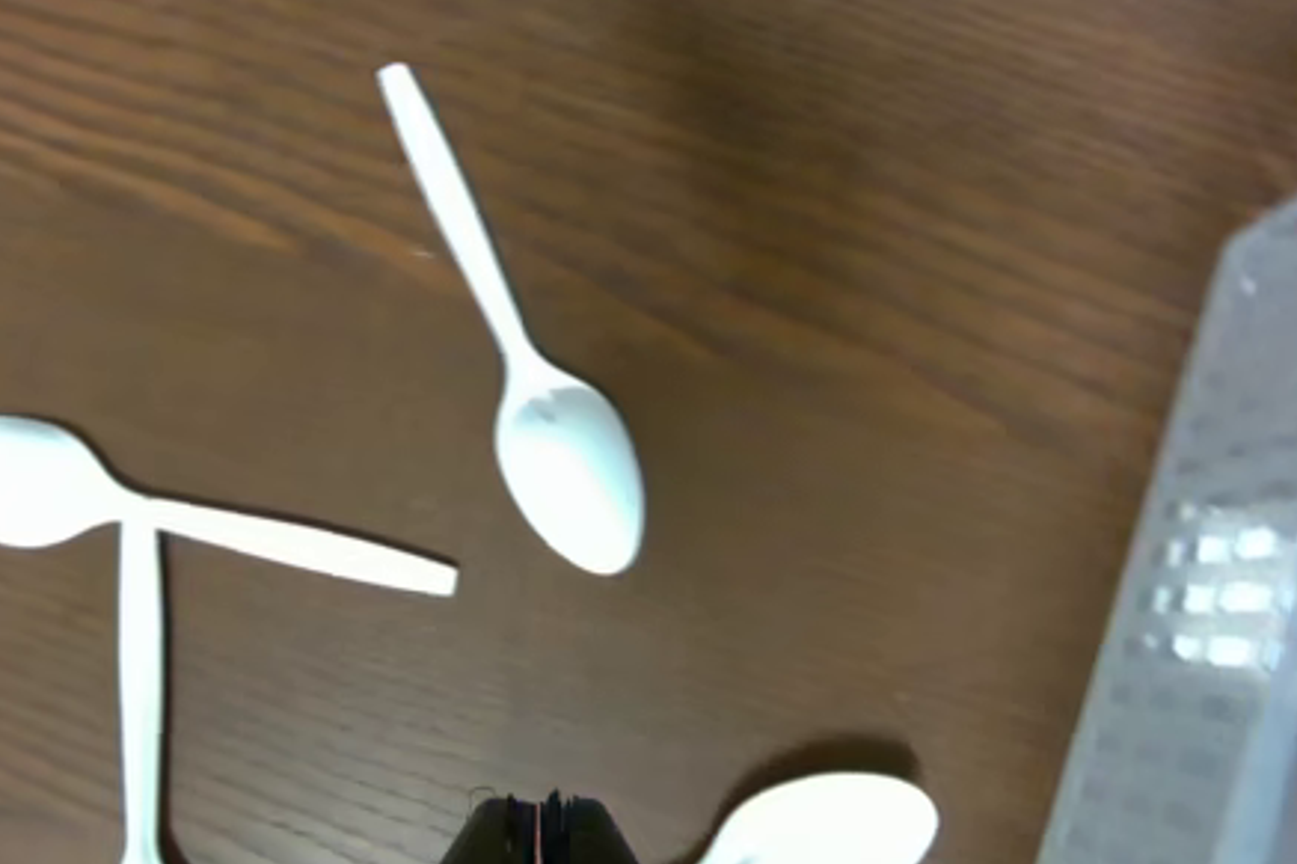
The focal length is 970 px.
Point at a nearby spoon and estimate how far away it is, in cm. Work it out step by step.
Position in the image: (805, 847)
Opposite edges: (707, 849), (930, 849)
Apparent size = 930 - 707 = 223 px
Physical size ≈ 6.1 cm
Depth = focal length × physical size / apparent size = 970 × 6.1 / 223 = 26.5 cm
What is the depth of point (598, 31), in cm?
30.1
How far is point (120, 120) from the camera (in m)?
0.299
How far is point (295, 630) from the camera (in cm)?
28.3
